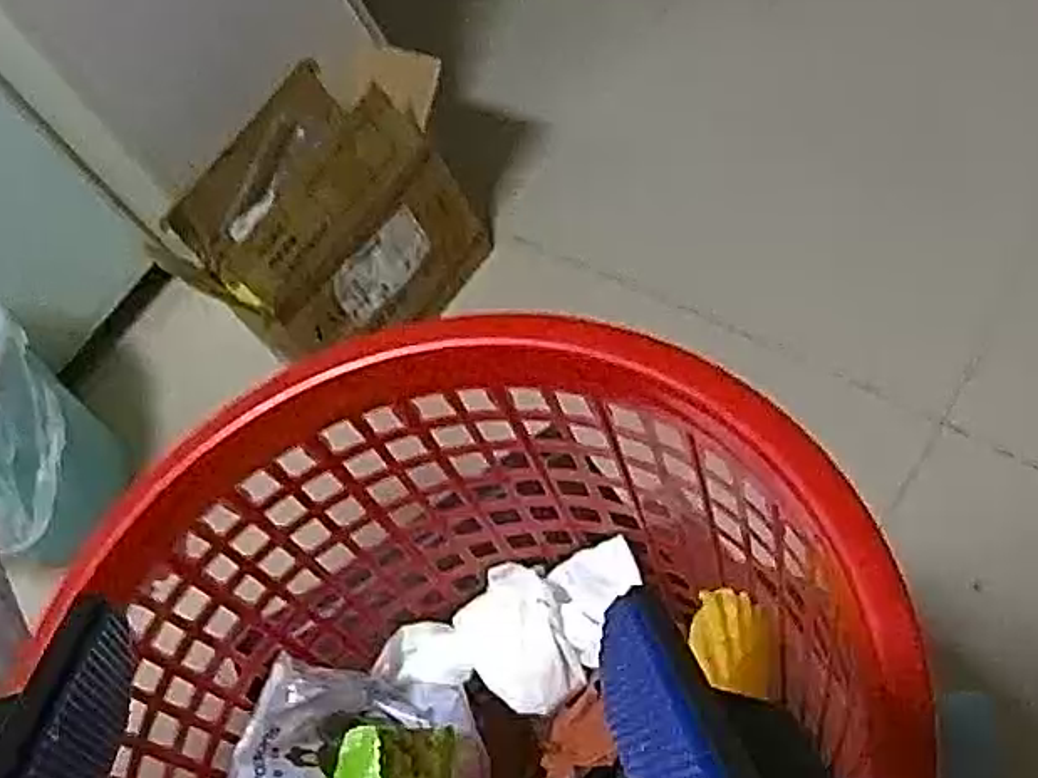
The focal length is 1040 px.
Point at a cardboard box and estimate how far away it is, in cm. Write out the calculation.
Location: (334, 220)
Opposite edges: (182, 242), (444, 166)
Span in the image = √((444 − 182)² + (242 − 166)²) = 273 px
Real span ≈ 29.9 cm
Distance = focal length × real span ÷ span in the image = 1040 × 29.9 ÷ 273 = 113.9 cm
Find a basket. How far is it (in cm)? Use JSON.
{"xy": [352, 500], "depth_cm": 27.8}
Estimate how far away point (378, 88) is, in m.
1.052
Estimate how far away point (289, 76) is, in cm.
114.0
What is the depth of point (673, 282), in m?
1.053
